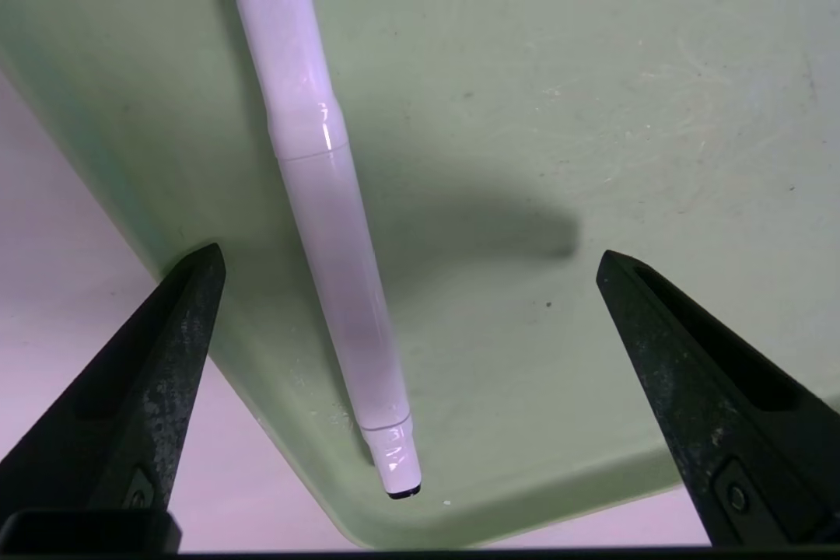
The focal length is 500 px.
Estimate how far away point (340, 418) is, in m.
0.16
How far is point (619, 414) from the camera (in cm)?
16.8
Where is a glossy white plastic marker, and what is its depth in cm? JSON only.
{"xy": [306, 123], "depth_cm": 10.7}
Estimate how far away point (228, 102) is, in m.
0.11
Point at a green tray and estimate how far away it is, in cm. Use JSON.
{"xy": [576, 129], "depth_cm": 11.8}
